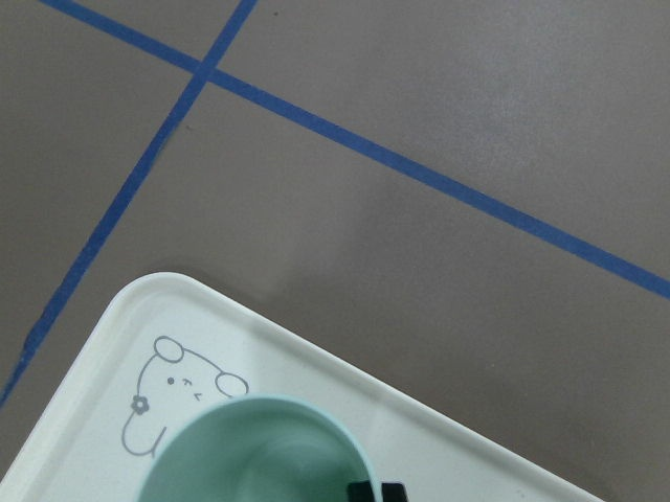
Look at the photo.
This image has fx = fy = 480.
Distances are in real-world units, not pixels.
How far is the point at (x=174, y=197) from the point at (x=460, y=143)?
Answer:
About 0.173 m
Checking: how far is the point at (x=617, y=30) from the point at (x=375, y=46)?
Answer:
About 0.151 m
Can you measure the point at (x=26, y=220) to the point at (x=103, y=320)?
Answer:
About 0.083 m
please estimate depth for the point at (x=617, y=30)
Answer:
About 0.300 m
